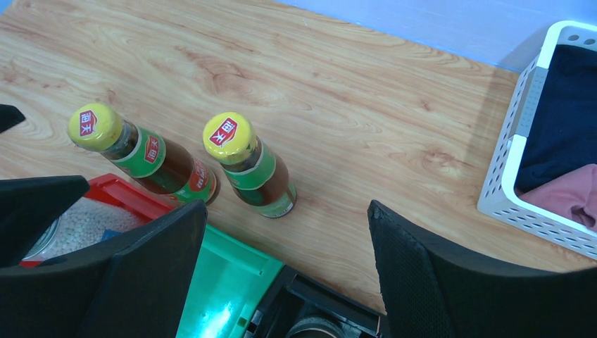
how much do we shift the wrist sideways to center the fingers on the brown bottle at pixel (150, 158)
Measure in metres. Positive means right. -> -0.113
how far ahead along the gripper direction is the yellow cap at pixel (96, 122)
Measure in metres. -> 0.071
can u tell if the yellow cap at pixel (96, 122) is left or right of gripper -> left
Forward distance along the tool axis, fingertips to the brown bottle at pixel (150, 158), in metres? -> 0.082
